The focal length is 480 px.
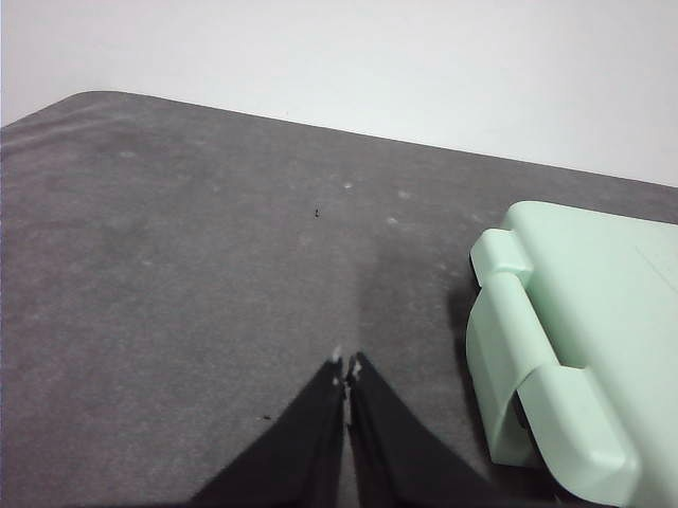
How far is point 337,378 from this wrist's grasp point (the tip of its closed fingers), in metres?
0.020

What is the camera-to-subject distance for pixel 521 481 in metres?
0.251

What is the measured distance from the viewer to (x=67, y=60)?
0.666 meters

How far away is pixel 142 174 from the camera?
47.9 centimetres

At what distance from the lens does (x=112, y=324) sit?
0.298 meters

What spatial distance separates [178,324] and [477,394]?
188mm

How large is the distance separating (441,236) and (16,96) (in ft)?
2.121

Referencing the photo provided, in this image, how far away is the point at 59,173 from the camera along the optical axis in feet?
1.480

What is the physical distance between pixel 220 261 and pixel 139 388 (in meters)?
0.131

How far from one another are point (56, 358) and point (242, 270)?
0.445 ft

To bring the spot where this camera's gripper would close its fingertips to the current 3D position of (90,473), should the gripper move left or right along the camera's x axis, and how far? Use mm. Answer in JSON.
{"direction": "left", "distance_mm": 117}

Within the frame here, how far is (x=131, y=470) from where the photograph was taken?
0.223 m

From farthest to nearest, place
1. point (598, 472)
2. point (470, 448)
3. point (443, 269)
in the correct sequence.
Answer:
point (443, 269) → point (470, 448) → point (598, 472)

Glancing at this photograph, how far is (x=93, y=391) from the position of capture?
0.837 feet

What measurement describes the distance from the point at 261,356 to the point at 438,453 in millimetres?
232

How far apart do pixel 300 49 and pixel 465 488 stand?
666 mm

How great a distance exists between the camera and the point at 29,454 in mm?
220

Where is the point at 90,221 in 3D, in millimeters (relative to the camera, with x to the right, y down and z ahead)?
(-207, -27, 390)

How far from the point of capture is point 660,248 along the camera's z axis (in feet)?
1.019

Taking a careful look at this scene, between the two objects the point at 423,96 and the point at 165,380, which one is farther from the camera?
the point at 423,96

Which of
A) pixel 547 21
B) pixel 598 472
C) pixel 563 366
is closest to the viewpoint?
pixel 598 472

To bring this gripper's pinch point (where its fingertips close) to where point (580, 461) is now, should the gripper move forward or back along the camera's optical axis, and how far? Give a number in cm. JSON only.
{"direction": "forward", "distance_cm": 4.9}

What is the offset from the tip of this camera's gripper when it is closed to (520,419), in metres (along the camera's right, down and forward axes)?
(0.075, 0.043, 0.089)

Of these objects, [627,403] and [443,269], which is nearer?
[627,403]

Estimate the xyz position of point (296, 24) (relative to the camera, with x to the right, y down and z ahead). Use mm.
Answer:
(-67, -303, 636)

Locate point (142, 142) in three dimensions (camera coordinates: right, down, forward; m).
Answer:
(-0.230, -0.127, 0.544)

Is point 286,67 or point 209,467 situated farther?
point 286,67
